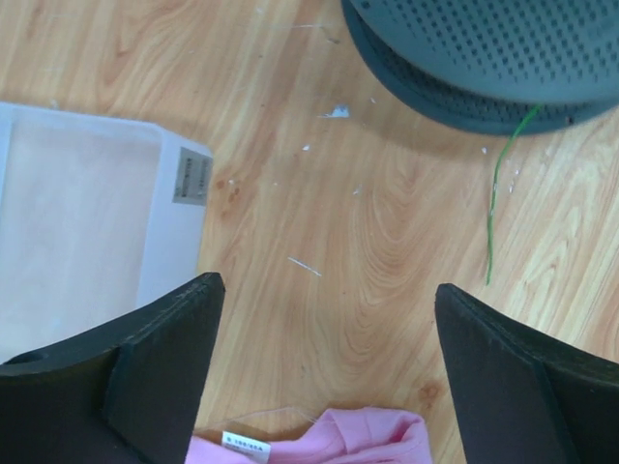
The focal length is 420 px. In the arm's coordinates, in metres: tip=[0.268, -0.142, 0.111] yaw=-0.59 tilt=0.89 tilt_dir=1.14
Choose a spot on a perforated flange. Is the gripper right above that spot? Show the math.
Perforated flange: pixel (475, 113)
Where the gripper would land: (362, 268)
Error right in the picture ≈ 0.062 m
Error up in the picture ≈ 0.086 m
Picture right, in the arm's axes = (cos(yaw), sin(yaw)) = (cos(-0.59), sin(-0.59)) = (0.831, -0.556)
Picture up, in the arm's axes = (-sin(yaw), cos(yaw)) = (0.556, 0.831)
Move = error right × picture right + error up × picture up = 0.062 × (0.831, -0.556) + 0.086 × (0.556, 0.831) = (0.099, 0.037) m
Goal = tip + move = (0.268, -0.142) + (0.099, 0.037) = (0.367, -0.105) m
Distance to move = √(0.099² + 0.037²) = 0.106 m
Lined up (within 0.02 m)? 0.106 ≥ 0.02, so no
